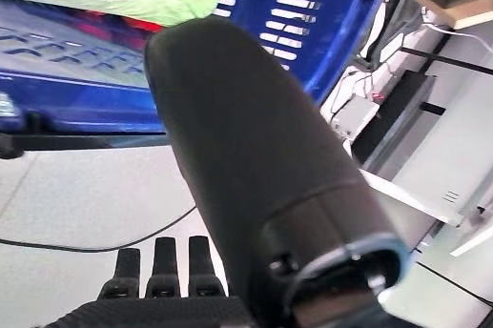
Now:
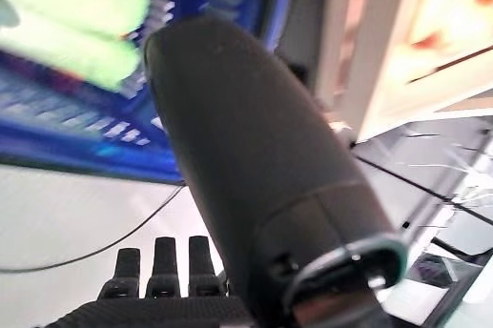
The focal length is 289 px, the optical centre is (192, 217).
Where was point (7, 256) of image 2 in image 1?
[104, 236]
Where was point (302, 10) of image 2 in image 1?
out of view
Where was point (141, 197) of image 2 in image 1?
hidden
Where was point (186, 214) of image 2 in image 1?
hidden
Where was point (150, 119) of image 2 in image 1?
hidden
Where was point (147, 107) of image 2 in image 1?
hidden
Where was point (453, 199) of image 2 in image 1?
out of view
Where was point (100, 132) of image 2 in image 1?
hidden
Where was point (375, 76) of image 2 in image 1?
out of view
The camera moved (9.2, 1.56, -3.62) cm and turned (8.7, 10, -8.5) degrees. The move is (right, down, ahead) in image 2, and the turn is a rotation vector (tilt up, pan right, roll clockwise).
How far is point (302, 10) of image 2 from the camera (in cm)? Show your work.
Same point in image 1: out of view, so can't triangulate
Depth ~ 41.9 cm
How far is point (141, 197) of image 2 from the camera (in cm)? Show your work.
Same point in image 1: hidden, so can't triangulate
Depth ~ 87.2 cm
